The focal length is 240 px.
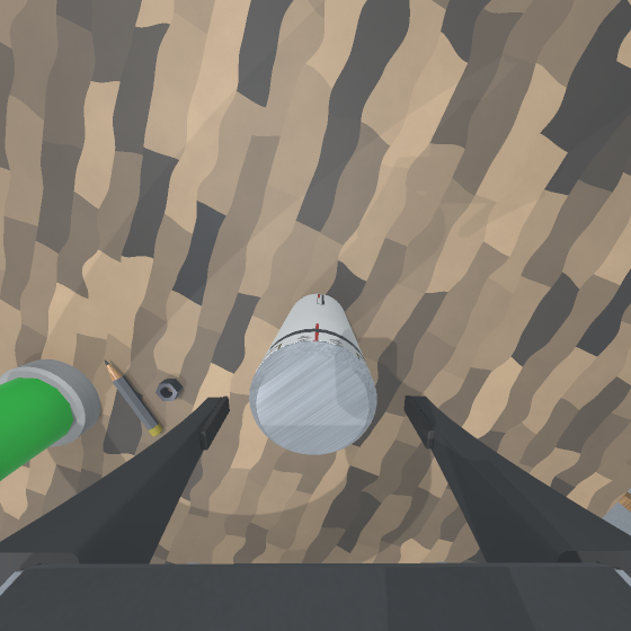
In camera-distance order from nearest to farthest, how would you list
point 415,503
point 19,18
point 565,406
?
1. point 19,18
2. point 565,406
3. point 415,503

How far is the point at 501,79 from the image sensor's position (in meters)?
0.18

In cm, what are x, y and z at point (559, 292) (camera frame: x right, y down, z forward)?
(22.0, -2.1, 21.3)

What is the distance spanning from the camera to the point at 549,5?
166 millimetres

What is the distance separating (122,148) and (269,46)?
0.14 meters

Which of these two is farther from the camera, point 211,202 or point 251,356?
point 251,356

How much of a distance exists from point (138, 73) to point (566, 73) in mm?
322

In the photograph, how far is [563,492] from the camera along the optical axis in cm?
26.5

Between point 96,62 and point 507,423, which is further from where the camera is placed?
point 507,423

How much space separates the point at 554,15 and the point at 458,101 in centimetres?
7.9

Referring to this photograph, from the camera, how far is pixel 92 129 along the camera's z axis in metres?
0.19

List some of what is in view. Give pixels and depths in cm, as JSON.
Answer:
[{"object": "can", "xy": [313, 381], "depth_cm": 9.2}, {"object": "pencil", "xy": [134, 400], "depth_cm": 24.0}, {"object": "nut", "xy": [166, 392], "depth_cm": 24.2}]

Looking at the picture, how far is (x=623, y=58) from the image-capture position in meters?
0.17

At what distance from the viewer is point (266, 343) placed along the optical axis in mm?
231

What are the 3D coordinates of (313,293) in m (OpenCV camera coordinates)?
(-0.002, -0.020, 0.219)

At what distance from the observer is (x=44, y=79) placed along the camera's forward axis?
0.18 m

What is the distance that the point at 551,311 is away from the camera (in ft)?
0.71

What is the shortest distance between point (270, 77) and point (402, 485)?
0.41m
